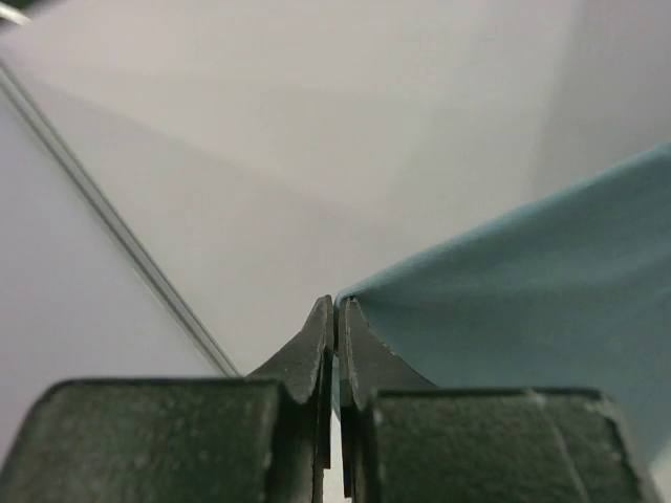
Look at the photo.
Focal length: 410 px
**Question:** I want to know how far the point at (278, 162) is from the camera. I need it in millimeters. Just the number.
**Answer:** 770

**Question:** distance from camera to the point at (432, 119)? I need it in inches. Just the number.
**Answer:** 31.3

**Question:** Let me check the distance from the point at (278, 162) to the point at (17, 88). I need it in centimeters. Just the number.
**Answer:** 42.8

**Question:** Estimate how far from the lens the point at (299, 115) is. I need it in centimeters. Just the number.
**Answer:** 74.8

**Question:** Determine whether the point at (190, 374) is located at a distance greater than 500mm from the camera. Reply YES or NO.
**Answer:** YES

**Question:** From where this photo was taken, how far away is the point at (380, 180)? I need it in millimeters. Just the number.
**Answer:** 820

